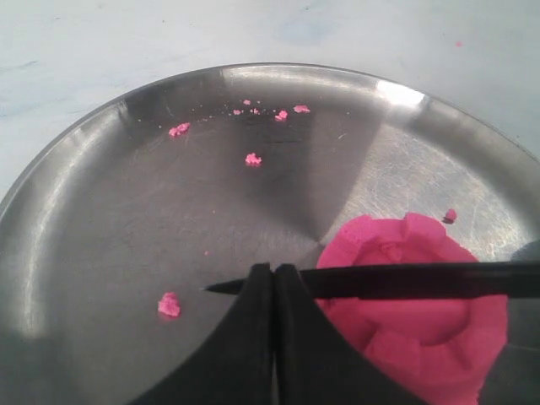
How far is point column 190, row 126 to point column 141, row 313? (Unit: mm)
Roughly 111 mm
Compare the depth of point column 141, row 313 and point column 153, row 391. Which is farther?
Point column 141, row 313
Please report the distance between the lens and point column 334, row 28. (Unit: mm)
Roughly 350 mm
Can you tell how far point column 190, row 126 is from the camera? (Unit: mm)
Roughly 233 mm
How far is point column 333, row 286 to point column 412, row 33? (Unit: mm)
Roughly 296 mm
